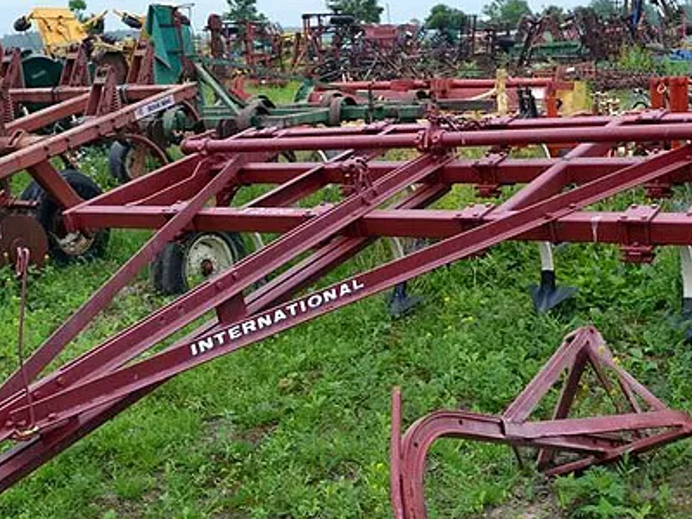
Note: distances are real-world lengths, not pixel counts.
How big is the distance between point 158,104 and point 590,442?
566cm

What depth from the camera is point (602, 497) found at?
170 inches

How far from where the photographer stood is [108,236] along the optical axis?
9.37 meters

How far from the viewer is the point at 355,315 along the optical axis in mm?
6994

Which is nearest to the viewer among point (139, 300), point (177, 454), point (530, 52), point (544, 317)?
point (177, 454)

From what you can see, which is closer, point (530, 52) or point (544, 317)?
point (544, 317)

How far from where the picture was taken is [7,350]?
275 inches

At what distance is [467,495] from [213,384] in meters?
1.96

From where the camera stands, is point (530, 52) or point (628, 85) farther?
point (530, 52)

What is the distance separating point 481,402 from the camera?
5446 millimetres

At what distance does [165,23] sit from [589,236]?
33.1 feet

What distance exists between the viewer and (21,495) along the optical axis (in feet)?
16.1

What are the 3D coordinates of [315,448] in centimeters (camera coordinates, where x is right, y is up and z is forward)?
(-13, -81, 509)

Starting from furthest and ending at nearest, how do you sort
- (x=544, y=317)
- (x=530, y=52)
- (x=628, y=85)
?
1. (x=530, y=52)
2. (x=628, y=85)
3. (x=544, y=317)

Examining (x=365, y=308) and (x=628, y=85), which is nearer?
(x=365, y=308)

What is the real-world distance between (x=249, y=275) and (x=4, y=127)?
473 cm

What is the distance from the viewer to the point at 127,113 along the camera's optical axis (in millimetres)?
8994

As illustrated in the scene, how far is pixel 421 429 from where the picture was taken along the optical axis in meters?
3.65

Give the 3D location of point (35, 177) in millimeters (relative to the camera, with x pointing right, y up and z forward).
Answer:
(-2185, 580, 8535)

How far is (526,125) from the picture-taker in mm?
5448

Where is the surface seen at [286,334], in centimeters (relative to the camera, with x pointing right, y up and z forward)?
(-33, -42, 671)

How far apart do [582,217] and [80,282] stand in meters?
4.67

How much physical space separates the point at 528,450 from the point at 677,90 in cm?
501
